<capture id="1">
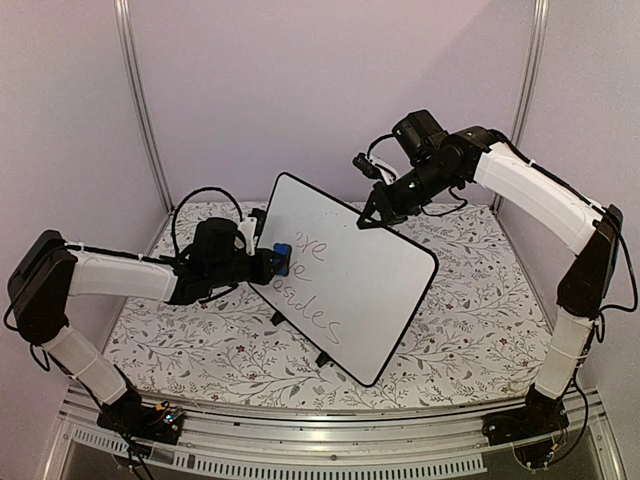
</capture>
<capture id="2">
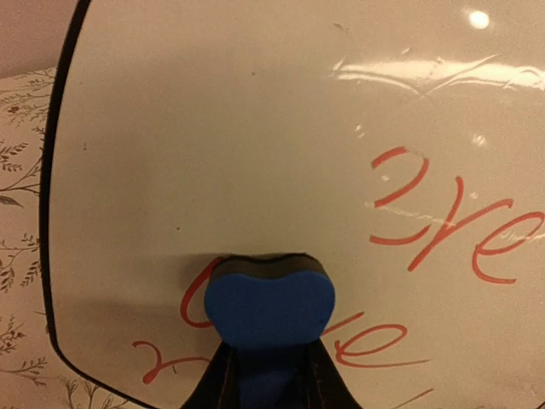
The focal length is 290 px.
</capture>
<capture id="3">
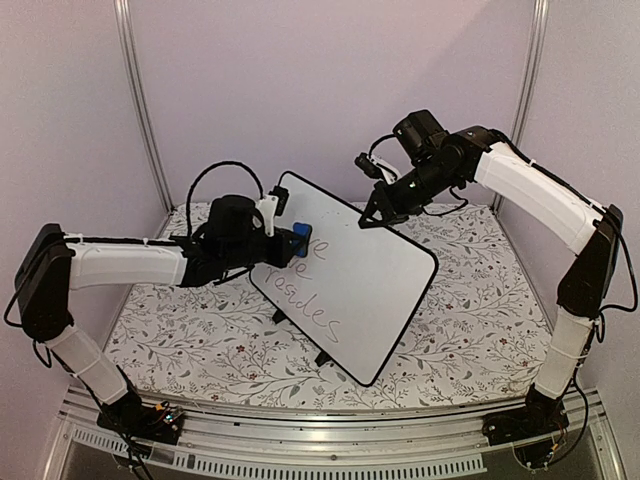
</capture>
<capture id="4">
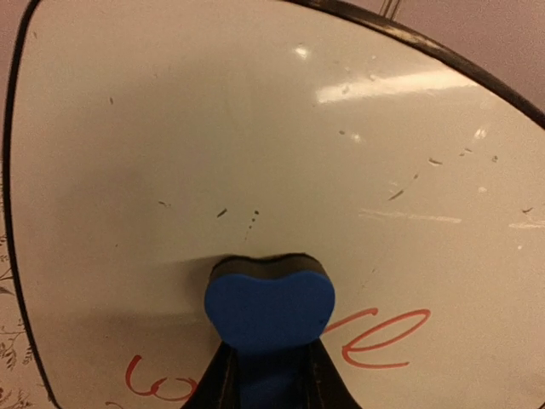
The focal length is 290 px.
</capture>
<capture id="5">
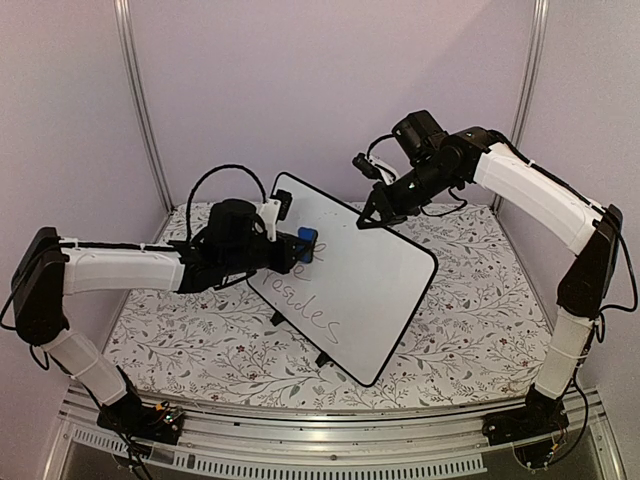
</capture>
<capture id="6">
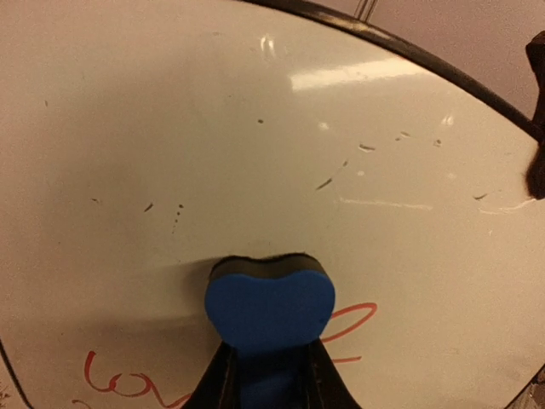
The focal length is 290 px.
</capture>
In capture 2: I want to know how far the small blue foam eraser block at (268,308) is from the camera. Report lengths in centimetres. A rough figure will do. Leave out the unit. 8
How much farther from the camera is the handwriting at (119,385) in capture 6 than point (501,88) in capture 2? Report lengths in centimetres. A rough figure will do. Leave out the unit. 5
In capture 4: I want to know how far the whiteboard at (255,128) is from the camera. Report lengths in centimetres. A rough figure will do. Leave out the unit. 8
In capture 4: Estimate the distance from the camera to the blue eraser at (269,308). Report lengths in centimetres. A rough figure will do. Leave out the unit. 8
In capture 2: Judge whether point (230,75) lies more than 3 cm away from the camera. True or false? True
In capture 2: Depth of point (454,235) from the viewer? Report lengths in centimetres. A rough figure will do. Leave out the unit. 9
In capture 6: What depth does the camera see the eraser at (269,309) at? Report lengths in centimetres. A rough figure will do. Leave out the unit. 8
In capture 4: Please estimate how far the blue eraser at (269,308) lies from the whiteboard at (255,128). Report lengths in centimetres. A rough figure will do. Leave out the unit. 5
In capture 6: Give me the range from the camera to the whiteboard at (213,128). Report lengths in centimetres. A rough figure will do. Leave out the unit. 8
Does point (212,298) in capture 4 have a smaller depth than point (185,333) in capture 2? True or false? True
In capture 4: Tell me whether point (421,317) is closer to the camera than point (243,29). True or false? False
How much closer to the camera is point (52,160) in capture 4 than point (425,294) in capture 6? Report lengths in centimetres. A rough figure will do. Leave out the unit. 2
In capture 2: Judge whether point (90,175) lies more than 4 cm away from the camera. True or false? True
